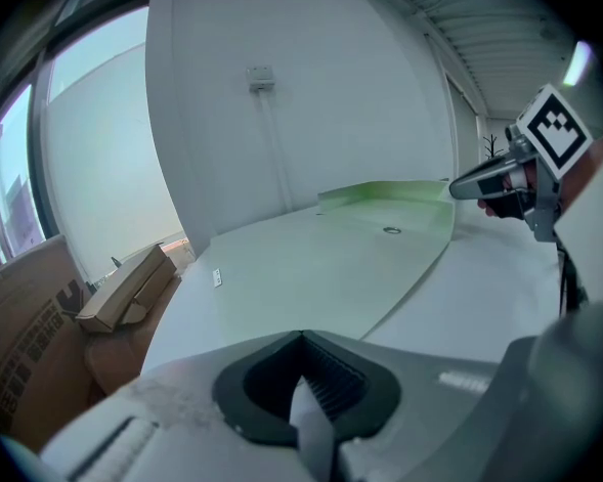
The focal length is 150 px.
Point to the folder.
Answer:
(313,272)

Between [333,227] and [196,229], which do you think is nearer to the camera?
[333,227]

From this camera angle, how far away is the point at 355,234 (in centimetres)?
26.5

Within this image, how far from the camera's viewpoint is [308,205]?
1.951ft

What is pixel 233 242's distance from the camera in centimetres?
37.3

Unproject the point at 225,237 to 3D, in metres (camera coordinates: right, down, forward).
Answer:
(-0.221, -0.011, 0.423)

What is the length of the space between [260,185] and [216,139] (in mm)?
204

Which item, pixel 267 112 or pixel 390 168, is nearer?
pixel 267 112

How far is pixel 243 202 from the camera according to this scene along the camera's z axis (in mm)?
488

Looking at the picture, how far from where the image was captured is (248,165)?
46.3 cm

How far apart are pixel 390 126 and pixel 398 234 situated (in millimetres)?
811

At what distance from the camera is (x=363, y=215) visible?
1.145ft

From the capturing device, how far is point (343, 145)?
588 mm

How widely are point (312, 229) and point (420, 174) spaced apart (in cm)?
107.1

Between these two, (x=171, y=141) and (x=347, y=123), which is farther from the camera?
(x=347, y=123)

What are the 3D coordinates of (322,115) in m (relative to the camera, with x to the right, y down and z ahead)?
(0.085, -0.493, 0.515)

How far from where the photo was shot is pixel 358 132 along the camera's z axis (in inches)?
23.63

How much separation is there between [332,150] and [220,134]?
41.0cm
